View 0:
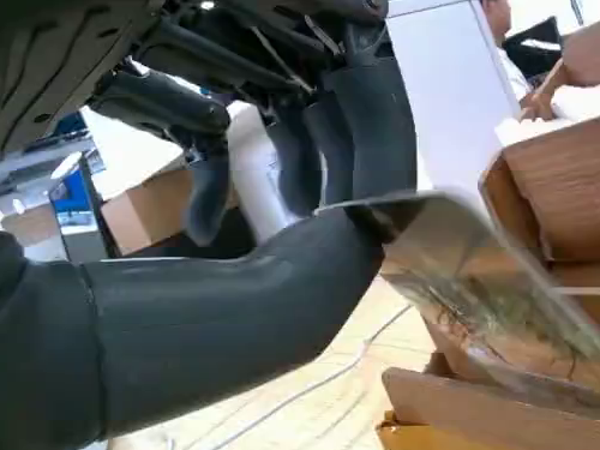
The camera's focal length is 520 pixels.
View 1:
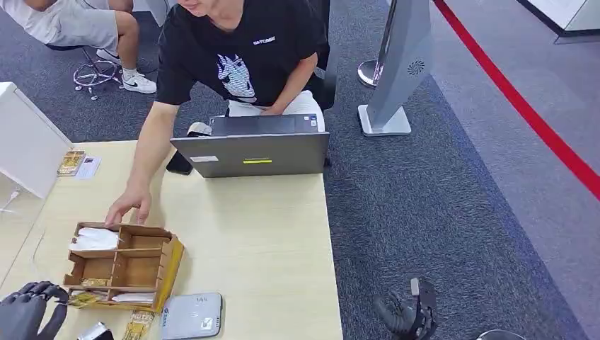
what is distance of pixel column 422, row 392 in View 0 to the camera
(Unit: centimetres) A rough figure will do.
14
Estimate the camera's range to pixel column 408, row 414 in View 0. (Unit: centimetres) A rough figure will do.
15
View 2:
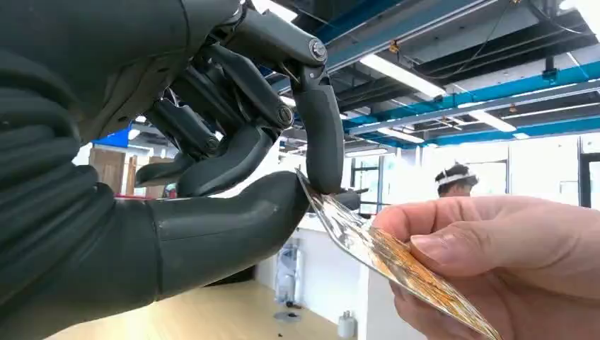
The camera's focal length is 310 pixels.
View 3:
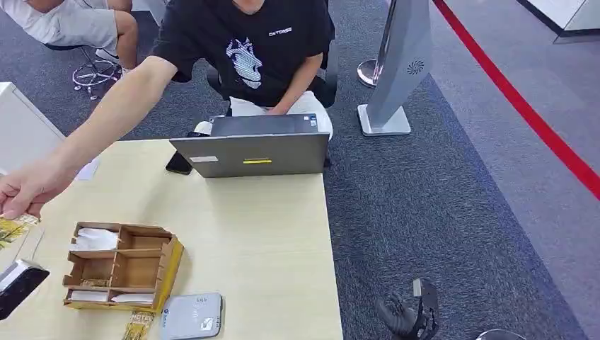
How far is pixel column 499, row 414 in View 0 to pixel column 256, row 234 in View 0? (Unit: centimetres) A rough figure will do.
99
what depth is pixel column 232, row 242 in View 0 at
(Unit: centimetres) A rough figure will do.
107
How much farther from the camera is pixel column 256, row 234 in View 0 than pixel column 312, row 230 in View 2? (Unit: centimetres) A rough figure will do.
31
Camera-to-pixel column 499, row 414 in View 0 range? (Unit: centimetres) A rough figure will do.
11
